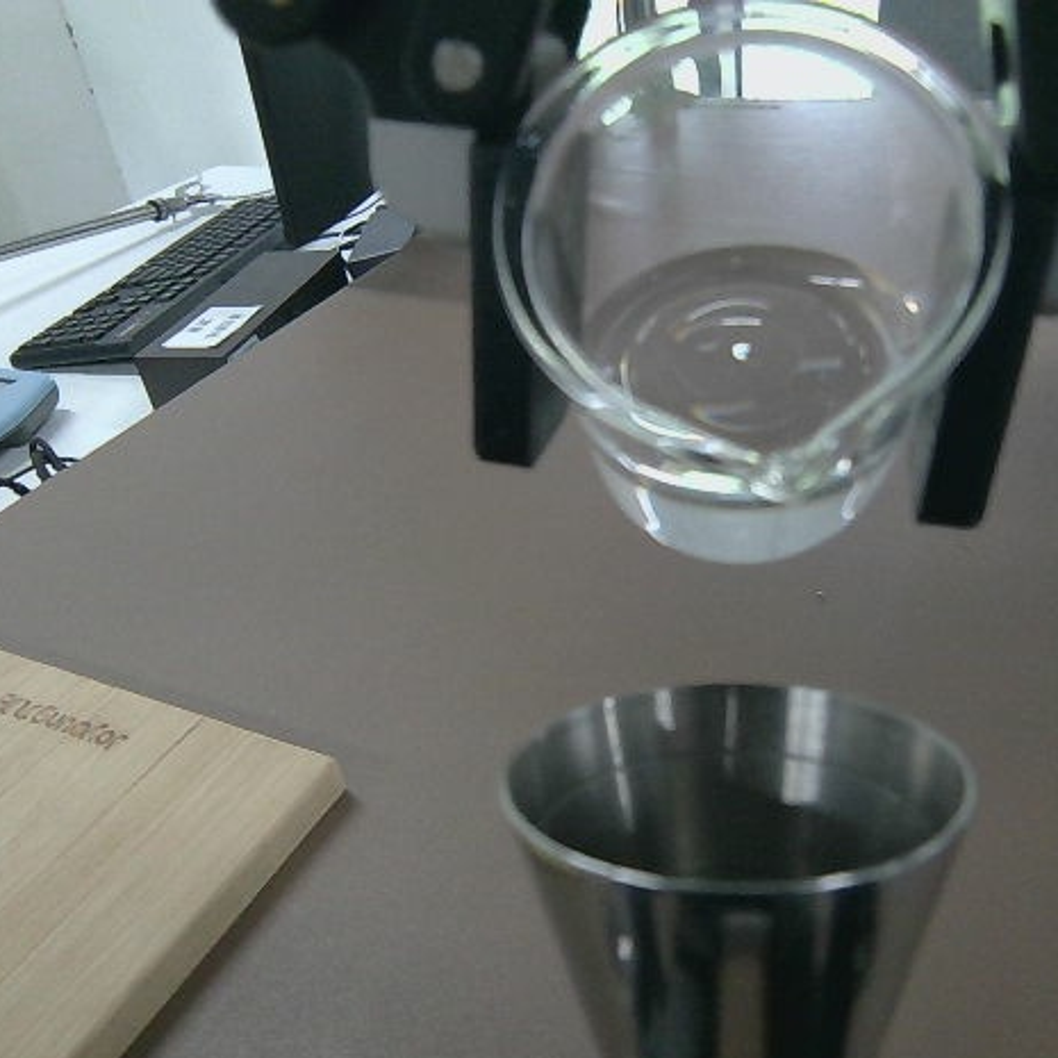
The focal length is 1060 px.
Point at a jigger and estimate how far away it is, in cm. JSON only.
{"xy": [742, 847], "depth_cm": 11.6}
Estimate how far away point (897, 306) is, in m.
0.108
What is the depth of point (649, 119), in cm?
10.6
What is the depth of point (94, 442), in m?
0.861
